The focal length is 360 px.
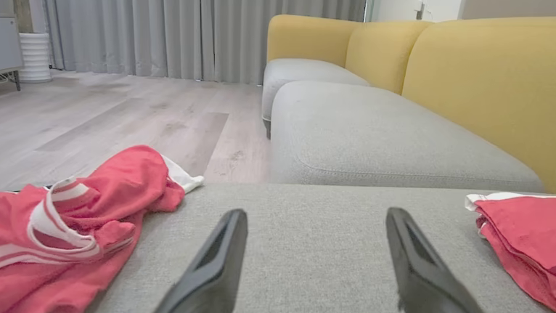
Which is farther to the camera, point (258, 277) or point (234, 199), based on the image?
point (234, 199)

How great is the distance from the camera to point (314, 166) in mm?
686

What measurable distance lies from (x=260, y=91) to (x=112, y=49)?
1444 millimetres

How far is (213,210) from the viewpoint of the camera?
39.2 centimetres

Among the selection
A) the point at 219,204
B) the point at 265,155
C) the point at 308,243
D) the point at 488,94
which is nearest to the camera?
the point at 308,243

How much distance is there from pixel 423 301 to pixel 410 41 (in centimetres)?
178.6

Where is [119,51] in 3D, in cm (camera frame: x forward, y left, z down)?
(354.3, 146.5, -97.1)

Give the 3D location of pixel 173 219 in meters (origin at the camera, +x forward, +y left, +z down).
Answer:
(0.369, 0.105, 0.065)

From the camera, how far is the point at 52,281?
0.26 meters

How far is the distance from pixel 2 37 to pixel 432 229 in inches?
113.78

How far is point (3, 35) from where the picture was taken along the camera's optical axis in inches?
94.50

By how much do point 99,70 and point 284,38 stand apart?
190.3 centimetres

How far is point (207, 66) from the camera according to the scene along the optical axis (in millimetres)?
3619

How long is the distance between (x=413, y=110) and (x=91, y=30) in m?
3.32

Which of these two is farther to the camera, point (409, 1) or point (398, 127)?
point (409, 1)

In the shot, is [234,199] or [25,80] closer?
[234,199]

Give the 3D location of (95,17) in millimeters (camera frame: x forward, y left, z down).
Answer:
(3457, 1633, -1241)

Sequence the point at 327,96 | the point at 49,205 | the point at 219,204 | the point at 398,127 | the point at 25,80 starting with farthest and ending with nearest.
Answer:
the point at 25,80
the point at 327,96
the point at 398,127
the point at 219,204
the point at 49,205

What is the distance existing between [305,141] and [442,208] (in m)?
0.41

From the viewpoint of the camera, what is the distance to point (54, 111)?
2.19 m

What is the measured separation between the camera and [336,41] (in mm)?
2757

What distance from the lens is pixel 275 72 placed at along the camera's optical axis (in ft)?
6.60

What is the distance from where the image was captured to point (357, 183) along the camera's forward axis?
2.195 feet
